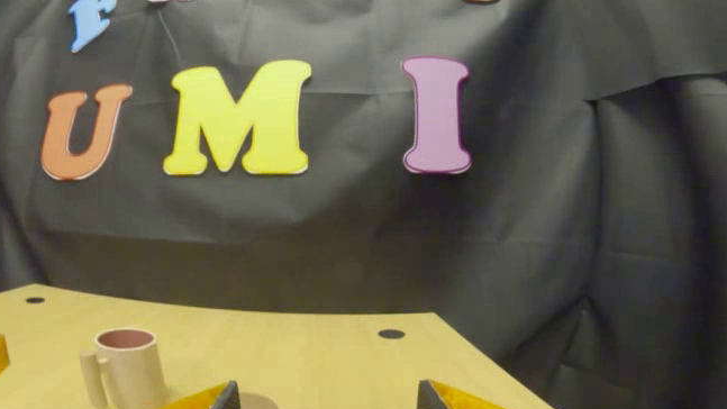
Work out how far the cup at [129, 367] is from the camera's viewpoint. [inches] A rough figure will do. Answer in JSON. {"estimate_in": 11}
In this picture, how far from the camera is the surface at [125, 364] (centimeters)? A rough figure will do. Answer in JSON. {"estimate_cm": 27}
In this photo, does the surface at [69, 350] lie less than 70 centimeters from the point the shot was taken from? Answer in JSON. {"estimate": true}
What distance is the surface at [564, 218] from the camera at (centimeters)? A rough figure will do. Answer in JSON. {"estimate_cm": 73}
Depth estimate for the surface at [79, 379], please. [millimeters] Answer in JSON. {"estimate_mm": 305}
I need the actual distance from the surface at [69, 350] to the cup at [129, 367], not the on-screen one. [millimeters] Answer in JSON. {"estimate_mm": 264}
